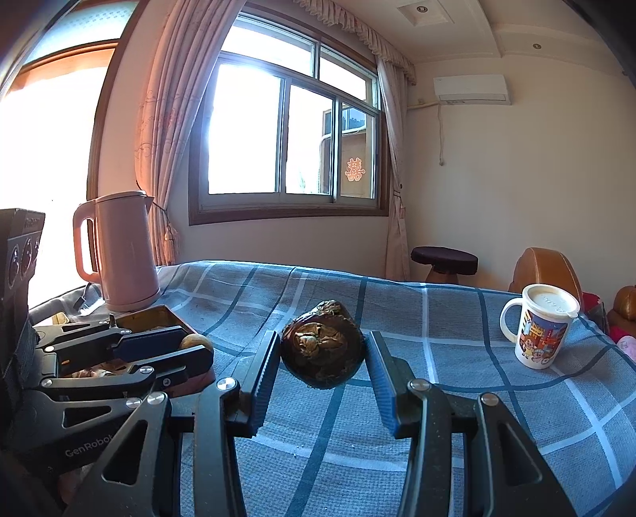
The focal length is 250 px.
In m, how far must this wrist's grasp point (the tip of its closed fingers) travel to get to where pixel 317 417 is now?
0.118

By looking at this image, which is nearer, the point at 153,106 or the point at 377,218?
the point at 153,106

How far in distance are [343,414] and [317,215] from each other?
62.24 inches

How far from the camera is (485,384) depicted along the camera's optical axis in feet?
0.715

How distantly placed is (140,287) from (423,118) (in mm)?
2759

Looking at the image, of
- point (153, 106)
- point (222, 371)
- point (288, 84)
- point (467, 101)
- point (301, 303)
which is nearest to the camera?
point (222, 371)

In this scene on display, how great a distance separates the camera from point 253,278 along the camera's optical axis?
1.450 ft

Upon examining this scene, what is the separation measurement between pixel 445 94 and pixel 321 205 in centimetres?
178.1

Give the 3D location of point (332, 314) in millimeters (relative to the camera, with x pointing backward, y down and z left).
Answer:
(-123, 20, -6)

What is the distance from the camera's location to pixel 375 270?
2.350 metres

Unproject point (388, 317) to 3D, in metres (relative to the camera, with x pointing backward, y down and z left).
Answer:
(-0.358, 0.065, -0.103)

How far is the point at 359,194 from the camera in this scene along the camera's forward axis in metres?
2.174

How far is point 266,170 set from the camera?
4.707 ft

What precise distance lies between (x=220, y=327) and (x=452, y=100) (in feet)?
8.952

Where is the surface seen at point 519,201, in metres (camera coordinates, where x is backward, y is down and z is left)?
(-1.575, -0.652, -1.780)

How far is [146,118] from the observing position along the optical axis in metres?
0.705

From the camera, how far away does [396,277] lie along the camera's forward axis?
237.2 centimetres

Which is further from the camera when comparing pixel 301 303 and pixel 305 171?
pixel 305 171

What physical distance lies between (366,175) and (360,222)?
1.740ft

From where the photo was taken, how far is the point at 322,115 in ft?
5.338

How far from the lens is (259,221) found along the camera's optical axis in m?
1.374

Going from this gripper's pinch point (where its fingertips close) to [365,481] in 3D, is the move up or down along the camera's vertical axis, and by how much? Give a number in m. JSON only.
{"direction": "down", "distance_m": 0.116}

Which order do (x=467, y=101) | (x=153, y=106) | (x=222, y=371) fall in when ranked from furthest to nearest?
(x=467, y=101), (x=153, y=106), (x=222, y=371)

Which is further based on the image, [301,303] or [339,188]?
[339,188]

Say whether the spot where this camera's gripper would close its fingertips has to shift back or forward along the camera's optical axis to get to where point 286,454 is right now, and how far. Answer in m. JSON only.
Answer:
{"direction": "forward", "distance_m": 0.026}

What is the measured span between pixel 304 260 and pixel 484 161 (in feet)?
6.255

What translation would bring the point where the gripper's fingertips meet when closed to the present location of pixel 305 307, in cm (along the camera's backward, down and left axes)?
(-25.7, 1.6, 2.5)
